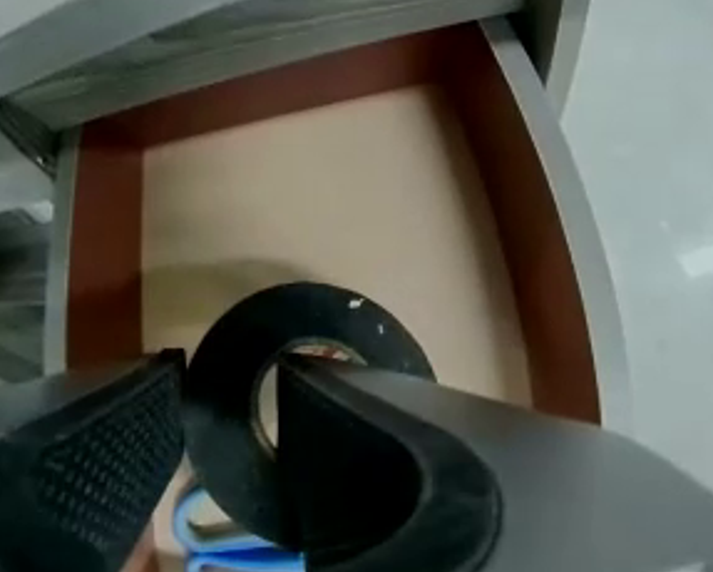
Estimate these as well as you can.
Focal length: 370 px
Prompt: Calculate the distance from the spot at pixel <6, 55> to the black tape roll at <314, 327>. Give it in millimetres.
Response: That's roughly 107 mm.

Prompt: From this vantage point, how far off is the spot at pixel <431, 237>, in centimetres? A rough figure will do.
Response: Depth: 17 cm.

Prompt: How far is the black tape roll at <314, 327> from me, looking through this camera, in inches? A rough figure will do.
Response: Estimated at 5 in.

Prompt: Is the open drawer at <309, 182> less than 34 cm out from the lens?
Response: yes

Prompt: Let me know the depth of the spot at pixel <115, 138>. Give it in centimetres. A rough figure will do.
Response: Approximately 15 cm.

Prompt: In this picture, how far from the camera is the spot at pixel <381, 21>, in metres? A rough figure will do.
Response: The camera is 0.11 m from the spot at pixel <381, 21>.

